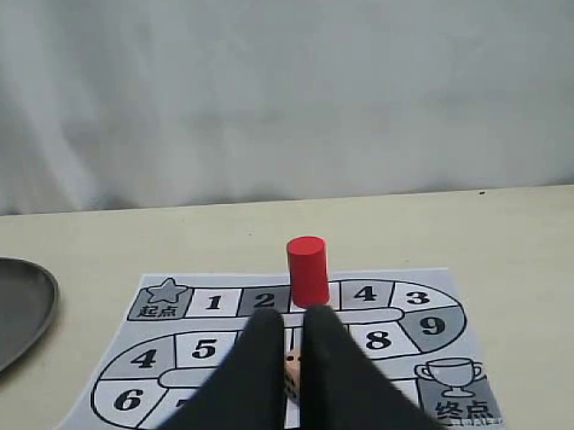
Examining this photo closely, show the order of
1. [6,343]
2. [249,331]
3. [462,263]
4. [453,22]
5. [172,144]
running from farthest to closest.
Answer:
[172,144] → [453,22] → [462,263] → [6,343] → [249,331]

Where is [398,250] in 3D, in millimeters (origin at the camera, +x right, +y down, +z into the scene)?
(111, 35, 596)

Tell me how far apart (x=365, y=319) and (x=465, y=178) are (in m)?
0.29

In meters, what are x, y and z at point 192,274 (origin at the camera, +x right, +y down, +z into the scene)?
(-0.094, 0.060, 0.594)

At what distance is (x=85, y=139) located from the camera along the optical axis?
72.6 centimetres

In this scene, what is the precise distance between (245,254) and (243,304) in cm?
9.5

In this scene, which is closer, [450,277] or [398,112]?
[450,277]

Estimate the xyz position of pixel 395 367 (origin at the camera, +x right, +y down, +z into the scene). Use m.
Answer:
(0.079, 0.112, 0.439)

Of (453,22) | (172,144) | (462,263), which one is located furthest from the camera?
(172,144)

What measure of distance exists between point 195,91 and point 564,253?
1.389 ft

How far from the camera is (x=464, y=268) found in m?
0.55

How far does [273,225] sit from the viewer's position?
679 millimetres

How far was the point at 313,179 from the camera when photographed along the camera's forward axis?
729 mm

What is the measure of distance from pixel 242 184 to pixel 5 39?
31.6 centimetres

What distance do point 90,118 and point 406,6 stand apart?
38.5 centimetres

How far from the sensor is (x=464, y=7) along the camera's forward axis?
62.3 cm

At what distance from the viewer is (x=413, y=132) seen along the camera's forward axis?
0.69 m

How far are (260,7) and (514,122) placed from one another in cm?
31.0

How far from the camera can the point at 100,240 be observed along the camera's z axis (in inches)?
26.92

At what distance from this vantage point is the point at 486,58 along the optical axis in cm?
64.6

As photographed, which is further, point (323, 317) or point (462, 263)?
point (462, 263)

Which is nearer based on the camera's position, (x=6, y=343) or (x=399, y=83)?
(x=6, y=343)

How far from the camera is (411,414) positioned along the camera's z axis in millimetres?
77
